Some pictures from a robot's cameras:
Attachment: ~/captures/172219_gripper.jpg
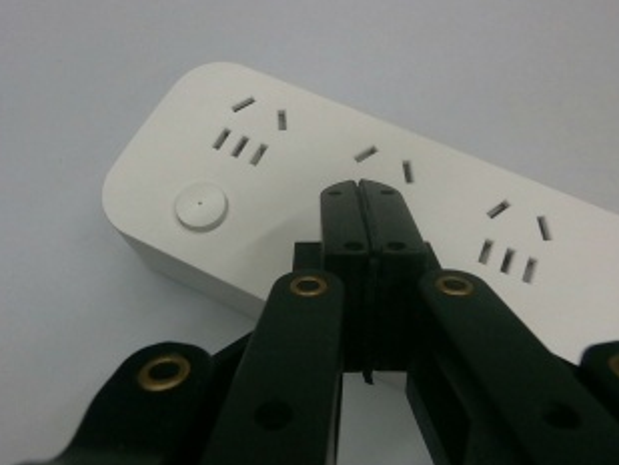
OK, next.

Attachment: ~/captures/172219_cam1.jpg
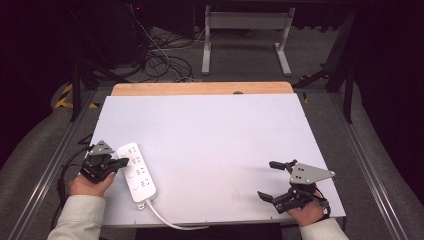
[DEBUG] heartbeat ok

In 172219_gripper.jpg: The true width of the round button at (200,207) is 1.5 centimetres.
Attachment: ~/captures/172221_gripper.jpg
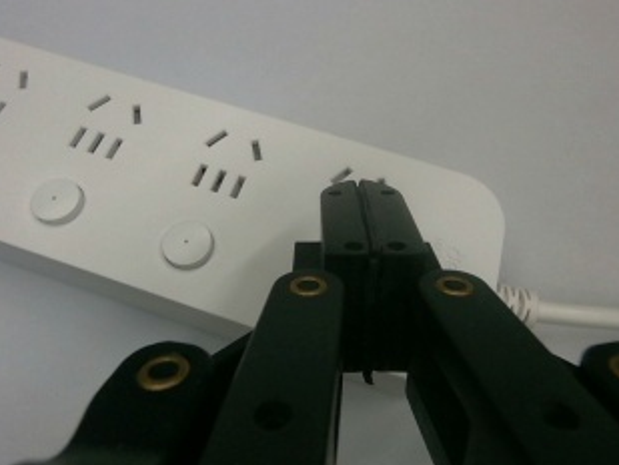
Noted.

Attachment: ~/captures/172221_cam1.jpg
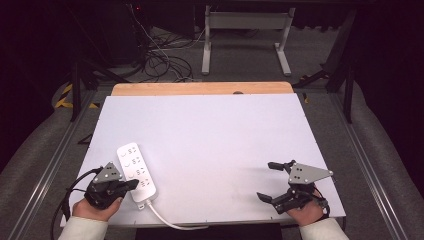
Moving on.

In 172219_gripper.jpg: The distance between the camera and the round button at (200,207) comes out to 12.3 centimetres.
